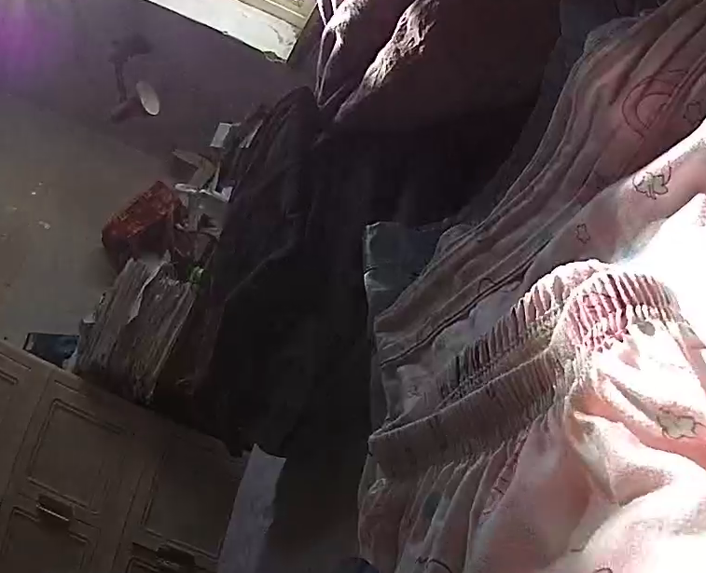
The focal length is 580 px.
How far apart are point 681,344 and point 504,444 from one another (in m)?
0.061

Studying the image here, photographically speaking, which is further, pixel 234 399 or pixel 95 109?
pixel 95 109

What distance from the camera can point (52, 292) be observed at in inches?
69.61

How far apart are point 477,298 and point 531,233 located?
1.73 inches

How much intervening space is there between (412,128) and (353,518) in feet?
1.009

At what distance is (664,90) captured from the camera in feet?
0.542

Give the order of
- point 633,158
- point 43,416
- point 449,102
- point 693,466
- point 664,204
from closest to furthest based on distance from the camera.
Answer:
1. point 693,466
2. point 664,204
3. point 633,158
4. point 449,102
5. point 43,416

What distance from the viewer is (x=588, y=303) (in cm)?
13.0

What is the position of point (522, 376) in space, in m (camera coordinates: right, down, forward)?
(0.046, 0.024, 0.149)

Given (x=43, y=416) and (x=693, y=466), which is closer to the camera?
(x=693, y=466)

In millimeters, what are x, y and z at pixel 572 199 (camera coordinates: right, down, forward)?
(86, -38, 220)

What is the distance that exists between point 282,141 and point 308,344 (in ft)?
0.709

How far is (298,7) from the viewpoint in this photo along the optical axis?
1475 millimetres

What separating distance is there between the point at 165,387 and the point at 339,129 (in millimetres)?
1006

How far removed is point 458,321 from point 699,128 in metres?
0.159

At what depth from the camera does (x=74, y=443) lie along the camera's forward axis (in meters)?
1.283

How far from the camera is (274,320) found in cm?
41.4

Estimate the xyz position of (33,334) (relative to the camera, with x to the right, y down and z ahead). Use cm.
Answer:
(-105.1, 8.6, 165.6)

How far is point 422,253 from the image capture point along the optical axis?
1.315ft

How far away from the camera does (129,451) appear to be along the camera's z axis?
132.5 cm

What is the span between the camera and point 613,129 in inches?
7.29

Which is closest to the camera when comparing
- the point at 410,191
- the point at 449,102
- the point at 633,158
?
the point at 633,158
